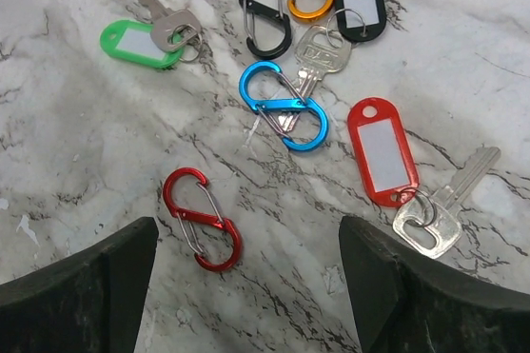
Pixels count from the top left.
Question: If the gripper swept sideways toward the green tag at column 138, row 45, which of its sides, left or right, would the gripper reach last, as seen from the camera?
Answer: left

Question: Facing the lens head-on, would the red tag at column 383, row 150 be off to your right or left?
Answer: left

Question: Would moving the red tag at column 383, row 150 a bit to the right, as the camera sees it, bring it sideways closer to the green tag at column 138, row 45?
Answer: no

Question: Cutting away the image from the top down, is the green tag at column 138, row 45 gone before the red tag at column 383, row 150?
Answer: yes

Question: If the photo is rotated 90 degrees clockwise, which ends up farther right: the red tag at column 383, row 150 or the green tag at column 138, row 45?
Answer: the green tag

